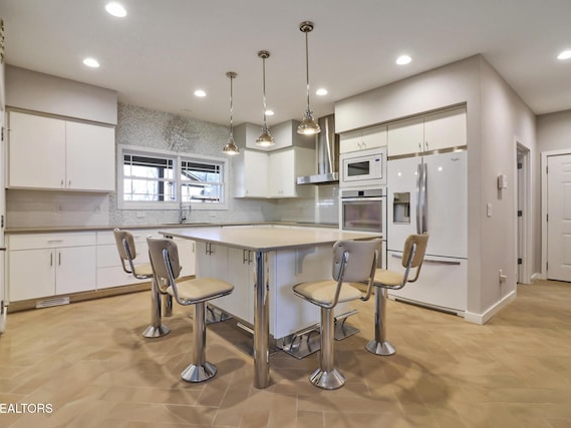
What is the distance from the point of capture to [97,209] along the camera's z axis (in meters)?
4.07

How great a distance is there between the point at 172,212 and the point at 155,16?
10.2ft

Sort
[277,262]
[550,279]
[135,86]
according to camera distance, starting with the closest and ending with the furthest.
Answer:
[277,262] < [135,86] < [550,279]

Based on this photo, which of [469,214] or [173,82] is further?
[173,82]

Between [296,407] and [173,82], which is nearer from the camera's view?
[296,407]

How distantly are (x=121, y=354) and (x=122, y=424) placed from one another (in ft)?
2.81

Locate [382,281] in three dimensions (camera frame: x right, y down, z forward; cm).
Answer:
(72, 50, 221)

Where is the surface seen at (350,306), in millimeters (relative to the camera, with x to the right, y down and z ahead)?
(700, 993, 3182)

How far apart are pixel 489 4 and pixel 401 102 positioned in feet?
4.18

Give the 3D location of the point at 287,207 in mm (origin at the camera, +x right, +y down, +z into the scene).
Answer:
(39, -124, 6059)

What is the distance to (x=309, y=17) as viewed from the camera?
2.42 meters

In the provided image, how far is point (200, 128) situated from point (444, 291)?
4458mm

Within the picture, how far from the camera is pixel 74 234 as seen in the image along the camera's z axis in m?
3.51

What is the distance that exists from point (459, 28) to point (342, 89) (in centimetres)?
149

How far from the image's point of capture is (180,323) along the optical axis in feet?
9.49

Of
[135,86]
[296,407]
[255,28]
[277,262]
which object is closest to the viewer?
[296,407]

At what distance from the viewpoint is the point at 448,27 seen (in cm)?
253

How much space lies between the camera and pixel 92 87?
370 centimetres

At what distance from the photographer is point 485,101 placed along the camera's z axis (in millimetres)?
2989

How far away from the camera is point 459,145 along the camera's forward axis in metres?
3.07

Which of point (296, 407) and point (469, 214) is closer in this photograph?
point (296, 407)

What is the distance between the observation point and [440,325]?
287cm

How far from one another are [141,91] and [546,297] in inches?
232
